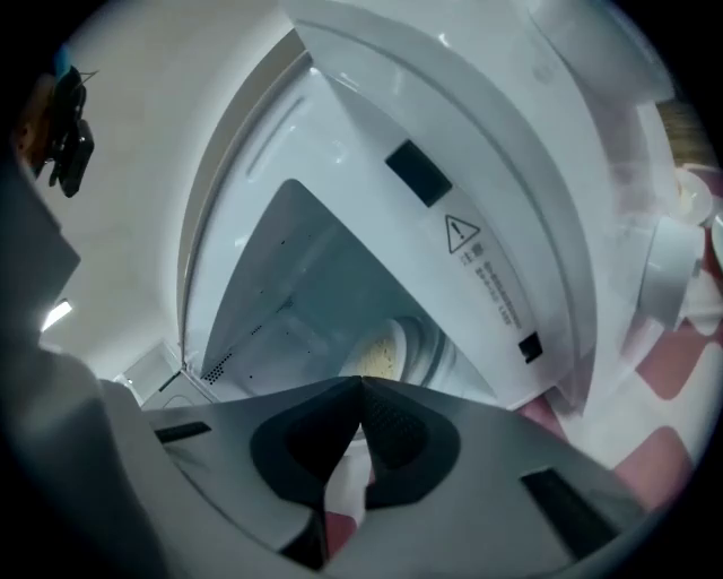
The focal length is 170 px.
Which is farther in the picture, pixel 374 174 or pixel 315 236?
pixel 315 236

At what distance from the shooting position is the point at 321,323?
404 mm

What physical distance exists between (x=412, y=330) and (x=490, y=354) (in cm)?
15.1

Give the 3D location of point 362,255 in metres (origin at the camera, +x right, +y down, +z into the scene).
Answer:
(0.003, -0.063, 0.324)

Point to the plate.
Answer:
(384, 354)

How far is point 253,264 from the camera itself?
0.089m

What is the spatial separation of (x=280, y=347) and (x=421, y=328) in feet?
0.884

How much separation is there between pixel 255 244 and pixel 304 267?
246mm

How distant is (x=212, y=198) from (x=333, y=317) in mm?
352

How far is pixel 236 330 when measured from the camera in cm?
21.6

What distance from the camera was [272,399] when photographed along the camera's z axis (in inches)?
2.54

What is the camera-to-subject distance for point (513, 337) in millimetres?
64

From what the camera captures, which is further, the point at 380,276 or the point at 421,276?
the point at 380,276

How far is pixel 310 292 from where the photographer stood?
14.93 inches

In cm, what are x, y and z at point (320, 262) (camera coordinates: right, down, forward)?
(-8.2, -5.1, 34.1)

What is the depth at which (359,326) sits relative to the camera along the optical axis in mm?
390

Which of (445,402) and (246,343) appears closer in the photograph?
(445,402)

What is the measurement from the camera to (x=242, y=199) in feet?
0.201
